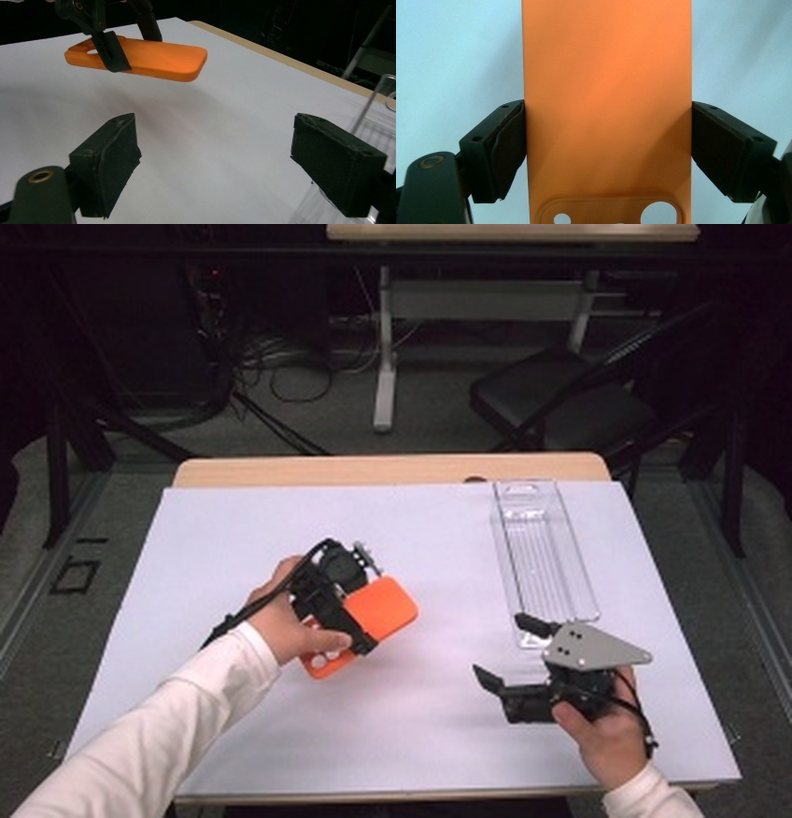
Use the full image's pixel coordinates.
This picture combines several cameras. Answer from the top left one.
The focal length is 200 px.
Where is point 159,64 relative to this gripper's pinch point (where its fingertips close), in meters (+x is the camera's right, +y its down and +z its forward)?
(-0.048, -0.055, 0.093)

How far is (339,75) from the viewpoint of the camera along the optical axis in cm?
168.8

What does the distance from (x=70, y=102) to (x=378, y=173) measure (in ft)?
1.115

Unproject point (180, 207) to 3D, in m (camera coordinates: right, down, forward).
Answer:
(-0.016, 0.092, 0.193)

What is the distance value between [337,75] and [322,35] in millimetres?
420

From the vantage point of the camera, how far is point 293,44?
72.12 inches

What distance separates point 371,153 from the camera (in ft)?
0.208

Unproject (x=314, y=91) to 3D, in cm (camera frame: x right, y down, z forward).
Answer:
(21.3, -3.6, 36.8)

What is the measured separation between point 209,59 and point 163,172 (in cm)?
29.0

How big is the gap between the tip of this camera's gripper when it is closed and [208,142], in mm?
149

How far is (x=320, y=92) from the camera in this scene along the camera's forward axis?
14.47 inches

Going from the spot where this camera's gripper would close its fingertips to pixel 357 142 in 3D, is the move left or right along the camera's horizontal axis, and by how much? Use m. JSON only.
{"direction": "right", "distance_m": 0.046}

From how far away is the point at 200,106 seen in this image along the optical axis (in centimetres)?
31.4

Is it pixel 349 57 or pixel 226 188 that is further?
pixel 349 57

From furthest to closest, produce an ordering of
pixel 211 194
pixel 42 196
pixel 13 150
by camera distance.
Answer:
pixel 13 150 → pixel 211 194 → pixel 42 196

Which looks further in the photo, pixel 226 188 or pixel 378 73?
pixel 378 73

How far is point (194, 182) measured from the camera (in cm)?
21.4

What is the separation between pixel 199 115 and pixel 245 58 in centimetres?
23.1

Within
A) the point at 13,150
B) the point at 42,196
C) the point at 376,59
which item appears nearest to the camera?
the point at 42,196

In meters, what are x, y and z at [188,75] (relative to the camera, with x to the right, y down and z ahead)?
(-0.009, -0.035, 0.195)

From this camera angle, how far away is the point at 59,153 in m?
0.229

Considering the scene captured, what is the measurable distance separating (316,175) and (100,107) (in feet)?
0.937

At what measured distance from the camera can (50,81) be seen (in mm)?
336

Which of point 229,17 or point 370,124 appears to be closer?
point 370,124

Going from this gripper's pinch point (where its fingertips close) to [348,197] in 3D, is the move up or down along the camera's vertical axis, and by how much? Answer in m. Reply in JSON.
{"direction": "down", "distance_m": 0.022}

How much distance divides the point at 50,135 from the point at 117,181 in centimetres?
23.1

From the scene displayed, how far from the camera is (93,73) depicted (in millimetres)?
362
